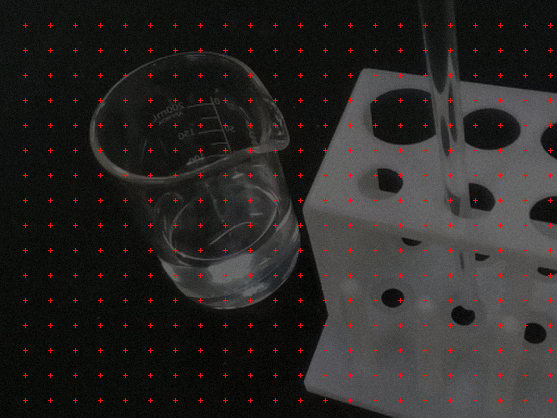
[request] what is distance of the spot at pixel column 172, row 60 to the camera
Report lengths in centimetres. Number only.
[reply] 29.2
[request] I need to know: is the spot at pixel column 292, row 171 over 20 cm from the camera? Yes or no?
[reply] Yes.
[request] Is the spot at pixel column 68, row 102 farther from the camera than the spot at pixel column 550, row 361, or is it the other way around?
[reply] spot at pixel column 68, row 102
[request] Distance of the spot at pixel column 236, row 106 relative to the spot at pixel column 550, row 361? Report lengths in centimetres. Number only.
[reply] 16.3
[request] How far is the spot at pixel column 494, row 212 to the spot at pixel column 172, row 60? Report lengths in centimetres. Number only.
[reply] 14.1
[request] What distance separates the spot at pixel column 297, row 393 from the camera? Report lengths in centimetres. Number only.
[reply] 30.2
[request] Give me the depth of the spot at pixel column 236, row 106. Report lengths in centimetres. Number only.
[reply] 30.2
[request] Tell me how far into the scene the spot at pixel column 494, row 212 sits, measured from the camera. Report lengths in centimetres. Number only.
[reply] 23.3
